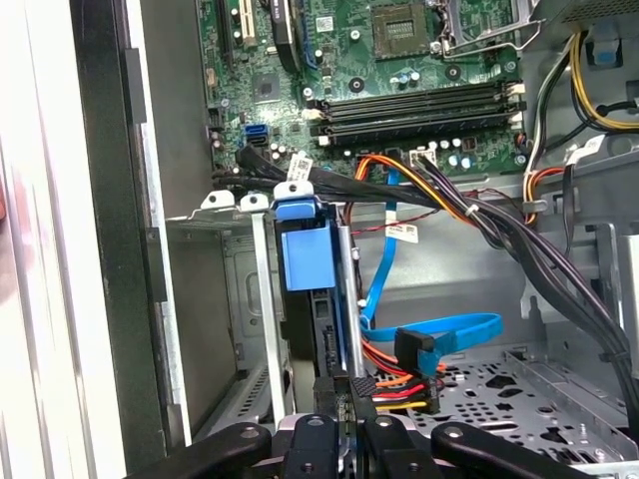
Is it more than 8 centimetres from the camera to the disk at <305, 254>?
1) No
2) Yes
Answer:
2) Yes
how far is the spot at pixel <255, 59> from the spot at pixel <338, 406> in real life
1) 50.4 centimetres
2) 15.3 centimetres
3) 27.8 centimetres
4) 8.5 centimetres
Answer:
3) 27.8 centimetres
Work out how far the spot at pixel <498, 259> is from the camera's viewpoint.
1) 22.0 centimetres
2) 47.8 centimetres
3) 32.4 centimetres
4) 70.5 centimetres
Answer:
3) 32.4 centimetres
depth from camera for the spot at pixel <89, 407>
1) 68.1 centimetres
2) 132.1 centimetres
3) 35.1 centimetres
Answer:
3) 35.1 centimetres
Distance of the spot at pixel <255, 59> from camera < 52 centimetres?
1) No
2) Yes
Answer:
2) Yes
does the spot at pixel <352, 347> sit further than 30 centimetres away from the lens
1) No
2) Yes
Answer:
1) No
I want to know how far the spot at pixel <338, 406> is from the camera.
1) 13.4 centimetres
2) 6.4 centimetres
Answer:
1) 13.4 centimetres
